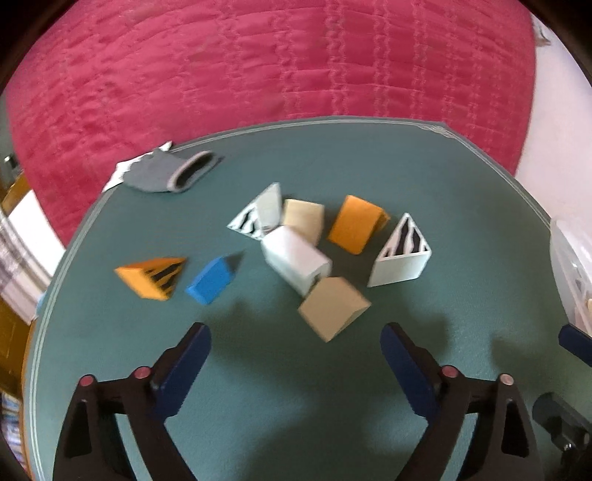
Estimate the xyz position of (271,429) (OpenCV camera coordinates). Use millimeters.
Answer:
(-15, 93, 100)

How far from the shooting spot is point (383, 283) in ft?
0.497

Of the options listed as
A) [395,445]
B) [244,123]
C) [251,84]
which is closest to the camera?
[395,445]

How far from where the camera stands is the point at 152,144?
0.373 metres

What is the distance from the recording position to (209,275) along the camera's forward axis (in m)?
0.143

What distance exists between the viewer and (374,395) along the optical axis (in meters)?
0.108

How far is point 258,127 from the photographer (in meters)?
0.387

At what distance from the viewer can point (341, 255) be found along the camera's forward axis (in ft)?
0.569

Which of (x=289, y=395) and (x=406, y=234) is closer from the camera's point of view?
(x=289, y=395)

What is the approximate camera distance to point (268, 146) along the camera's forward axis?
316 mm

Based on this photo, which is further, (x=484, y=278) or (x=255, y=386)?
(x=484, y=278)

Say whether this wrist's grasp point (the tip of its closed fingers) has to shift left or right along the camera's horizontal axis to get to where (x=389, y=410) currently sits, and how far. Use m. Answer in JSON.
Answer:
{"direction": "right", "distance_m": 0.052}

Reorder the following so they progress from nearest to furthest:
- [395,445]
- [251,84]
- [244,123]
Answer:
[395,445] → [251,84] → [244,123]

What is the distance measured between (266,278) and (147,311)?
10.3 centimetres

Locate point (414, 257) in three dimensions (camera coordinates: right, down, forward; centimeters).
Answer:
(7.5, -0.2, 13.3)

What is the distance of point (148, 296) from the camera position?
0.509 feet

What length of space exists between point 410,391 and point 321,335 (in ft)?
0.232

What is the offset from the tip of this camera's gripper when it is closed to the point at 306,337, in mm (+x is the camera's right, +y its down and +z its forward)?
(6, 13, 4)

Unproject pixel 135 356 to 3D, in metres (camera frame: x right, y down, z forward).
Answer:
(-0.120, 0.071, 0.127)

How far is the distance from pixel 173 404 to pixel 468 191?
341 mm

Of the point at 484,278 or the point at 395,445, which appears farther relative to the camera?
the point at 484,278

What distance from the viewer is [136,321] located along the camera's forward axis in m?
0.146

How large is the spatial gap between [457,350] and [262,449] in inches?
5.30

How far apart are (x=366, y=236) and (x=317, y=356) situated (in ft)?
0.309

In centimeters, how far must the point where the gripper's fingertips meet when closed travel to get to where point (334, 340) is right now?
2.7

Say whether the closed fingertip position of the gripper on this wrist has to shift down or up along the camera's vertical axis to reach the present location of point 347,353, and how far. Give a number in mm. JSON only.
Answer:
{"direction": "down", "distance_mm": 21}

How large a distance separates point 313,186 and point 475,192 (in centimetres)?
21.7
